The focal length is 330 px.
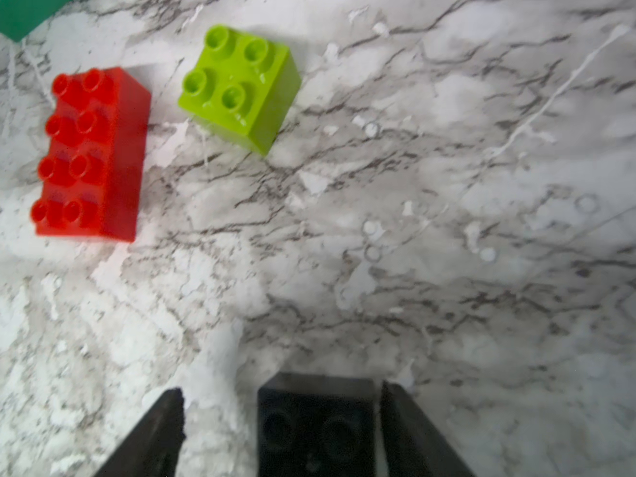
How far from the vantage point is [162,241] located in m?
0.128

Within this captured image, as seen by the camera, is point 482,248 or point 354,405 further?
point 482,248

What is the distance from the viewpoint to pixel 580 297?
10.2cm

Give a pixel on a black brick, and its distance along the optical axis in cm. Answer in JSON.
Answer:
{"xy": [318, 442], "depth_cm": 8.7}

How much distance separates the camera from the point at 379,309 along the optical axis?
0.111 meters

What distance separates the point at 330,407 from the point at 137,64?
0.159m

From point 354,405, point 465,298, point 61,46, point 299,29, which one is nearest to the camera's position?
point 354,405

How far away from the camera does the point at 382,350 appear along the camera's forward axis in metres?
0.109

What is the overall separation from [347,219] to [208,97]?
0.063 metres

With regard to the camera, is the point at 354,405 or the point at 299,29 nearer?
the point at 354,405

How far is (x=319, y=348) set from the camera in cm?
11.2

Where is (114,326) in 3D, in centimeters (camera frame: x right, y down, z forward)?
(-8.5, 3.4, 12.6)

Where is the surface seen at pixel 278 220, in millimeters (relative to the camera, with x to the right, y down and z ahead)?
(-16, -6, 121)

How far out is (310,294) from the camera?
0.115 metres

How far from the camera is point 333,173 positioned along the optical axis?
0.119 metres

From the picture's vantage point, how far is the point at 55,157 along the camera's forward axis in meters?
0.115

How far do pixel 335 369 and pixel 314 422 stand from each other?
0.025 m

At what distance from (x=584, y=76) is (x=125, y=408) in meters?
0.192
